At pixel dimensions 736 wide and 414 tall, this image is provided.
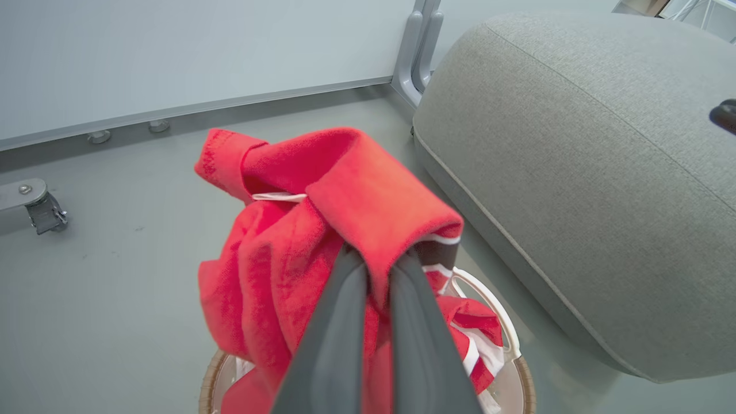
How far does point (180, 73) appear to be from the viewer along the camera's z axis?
0.463 meters

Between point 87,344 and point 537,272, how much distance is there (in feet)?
1.958

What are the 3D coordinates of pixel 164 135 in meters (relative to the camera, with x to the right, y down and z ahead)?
(-0.394, -0.124, 0.537)

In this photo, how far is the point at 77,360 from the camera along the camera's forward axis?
1.034 ft

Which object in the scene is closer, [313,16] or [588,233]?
[588,233]

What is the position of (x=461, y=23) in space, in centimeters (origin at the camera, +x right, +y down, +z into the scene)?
(23.6, -44.6, 70.8)

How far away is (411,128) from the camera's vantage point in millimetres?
709

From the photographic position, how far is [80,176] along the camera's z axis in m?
0.450

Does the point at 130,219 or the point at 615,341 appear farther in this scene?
the point at 130,219

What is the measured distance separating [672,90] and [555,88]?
0.433 ft

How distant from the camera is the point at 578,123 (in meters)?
0.323

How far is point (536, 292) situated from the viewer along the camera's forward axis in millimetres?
433

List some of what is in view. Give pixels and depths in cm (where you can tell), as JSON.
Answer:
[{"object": "cloth", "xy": [321, 207]}, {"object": "seat", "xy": [575, 160], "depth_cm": 32.6}]

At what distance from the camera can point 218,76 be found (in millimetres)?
498

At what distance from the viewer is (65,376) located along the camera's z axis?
11.93 inches

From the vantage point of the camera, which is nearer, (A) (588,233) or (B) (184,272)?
(A) (588,233)

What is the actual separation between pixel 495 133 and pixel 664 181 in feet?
0.614

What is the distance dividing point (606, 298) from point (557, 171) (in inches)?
6.52
